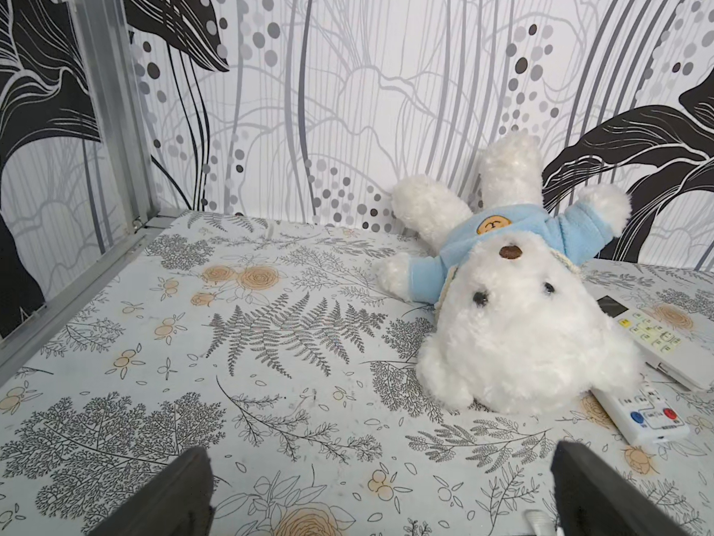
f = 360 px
How far away along the pointing direction is the soft toy at (524, 344) from the gripper fingertips? Roughly is fine.
=> 12 cm.
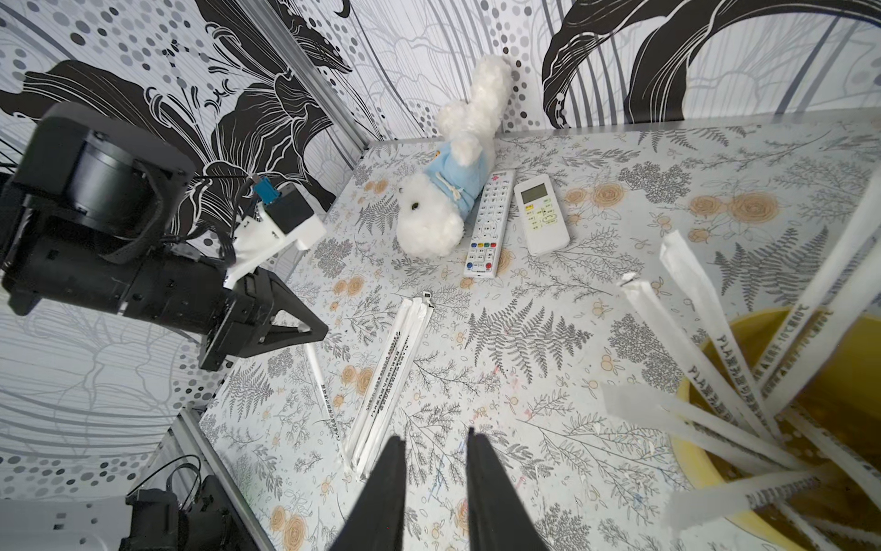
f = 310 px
How far away along the pointing direction is the soft toy at (438, 193) from the gripper fingertips? Roughly is fine.
=> 40 cm.
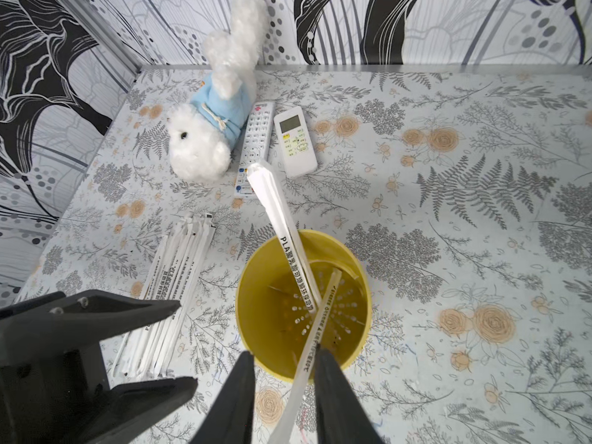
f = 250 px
How far away along the pointing direction is the long remote at (259, 122) from the gripper fingertips? Roughly is fine.
=> 42 cm.
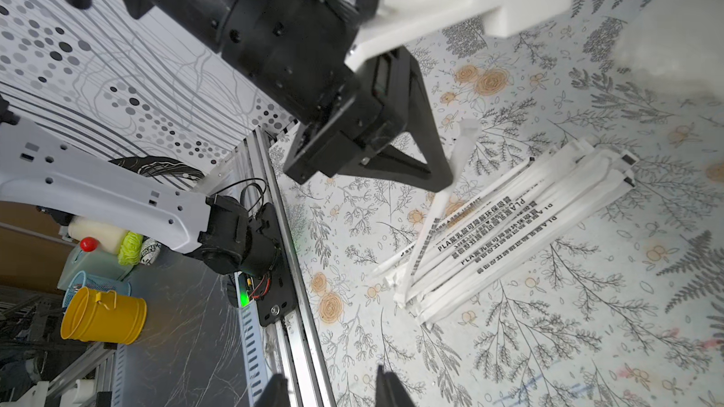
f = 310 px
How far away along the pointing direction is the soft toy at (696, 47) from the gripper fingertips? Roughly is fine.
=> 20 cm.
